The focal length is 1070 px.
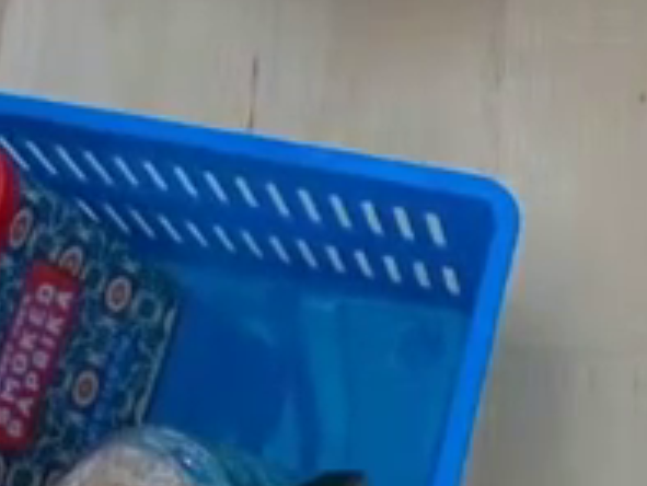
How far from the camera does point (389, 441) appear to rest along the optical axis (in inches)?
9.85

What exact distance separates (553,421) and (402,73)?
0.328 feet

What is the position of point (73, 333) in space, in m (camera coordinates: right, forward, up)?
(-0.051, 0.237, -0.020)

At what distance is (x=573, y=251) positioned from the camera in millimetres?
255

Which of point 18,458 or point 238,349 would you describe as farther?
point 238,349

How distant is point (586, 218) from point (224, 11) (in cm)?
11.5

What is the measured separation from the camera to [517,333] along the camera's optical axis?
25.2 cm

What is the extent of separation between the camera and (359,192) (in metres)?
0.217

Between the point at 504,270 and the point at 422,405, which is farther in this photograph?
the point at 422,405

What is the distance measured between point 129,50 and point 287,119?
5.0 cm

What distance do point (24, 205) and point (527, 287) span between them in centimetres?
11.3

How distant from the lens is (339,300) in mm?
265

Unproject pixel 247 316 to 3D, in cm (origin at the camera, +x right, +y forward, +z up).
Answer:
(-1.7, 27.0, -1.9)

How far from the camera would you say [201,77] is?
11.76 inches

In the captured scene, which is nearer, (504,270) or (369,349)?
(504,270)

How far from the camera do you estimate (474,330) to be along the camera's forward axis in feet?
0.641

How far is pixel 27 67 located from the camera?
314mm

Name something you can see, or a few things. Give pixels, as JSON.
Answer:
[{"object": "blue basket", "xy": [428, 392]}]
